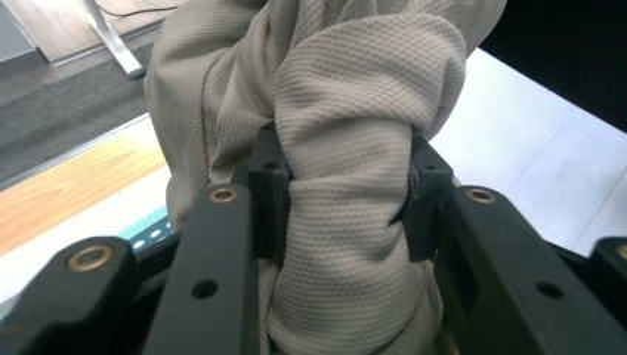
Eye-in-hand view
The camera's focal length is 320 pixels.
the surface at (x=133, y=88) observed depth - 140.3 cm
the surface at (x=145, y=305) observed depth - 6.6 cm
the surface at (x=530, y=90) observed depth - 51.2 cm
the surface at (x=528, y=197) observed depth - 40.2 cm
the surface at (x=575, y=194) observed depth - 41.0 cm
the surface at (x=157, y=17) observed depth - 172.2 cm
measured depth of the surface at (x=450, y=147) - 43.6 cm
